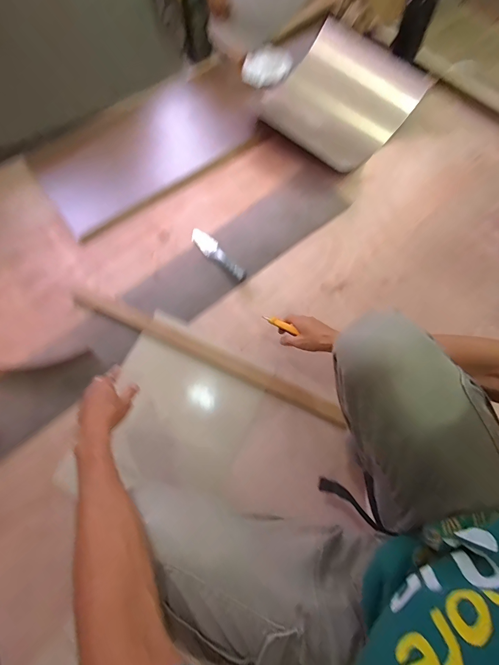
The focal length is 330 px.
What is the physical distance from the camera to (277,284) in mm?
875

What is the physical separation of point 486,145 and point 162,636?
152.8 cm

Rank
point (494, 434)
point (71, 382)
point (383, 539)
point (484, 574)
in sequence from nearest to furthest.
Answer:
point (484, 574) < point (494, 434) < point (383, 539) < point (71, 382)

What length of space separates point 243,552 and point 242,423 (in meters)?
0.392

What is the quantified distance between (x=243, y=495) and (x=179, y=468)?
14.3 cm

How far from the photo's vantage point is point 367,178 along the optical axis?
3.198 ft

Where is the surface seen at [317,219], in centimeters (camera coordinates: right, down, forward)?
(20.4, -34.0, 97.5)

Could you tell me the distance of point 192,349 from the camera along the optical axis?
794 millimetres

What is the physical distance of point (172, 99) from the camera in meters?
1.068

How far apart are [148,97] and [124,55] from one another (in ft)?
0.377

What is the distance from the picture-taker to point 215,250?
2.948ft

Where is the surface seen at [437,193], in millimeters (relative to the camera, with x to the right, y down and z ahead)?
(546, -405, 946)

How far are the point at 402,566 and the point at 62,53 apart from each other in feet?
4.663

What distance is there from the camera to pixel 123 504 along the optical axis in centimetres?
37.3

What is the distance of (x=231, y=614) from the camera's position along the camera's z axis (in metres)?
0.356

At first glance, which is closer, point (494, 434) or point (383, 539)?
point (494, 434)

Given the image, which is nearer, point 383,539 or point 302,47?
point 383,539

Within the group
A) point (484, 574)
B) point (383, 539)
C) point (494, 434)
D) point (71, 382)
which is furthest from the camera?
point (71, 382)

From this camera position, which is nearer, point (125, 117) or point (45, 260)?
point (45, 260)

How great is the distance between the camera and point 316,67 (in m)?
0.987

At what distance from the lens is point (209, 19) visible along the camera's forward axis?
3.785 feet

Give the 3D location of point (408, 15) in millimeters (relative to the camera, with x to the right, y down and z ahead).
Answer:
(495, -988, 1014)

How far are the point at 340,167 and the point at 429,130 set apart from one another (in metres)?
0.517
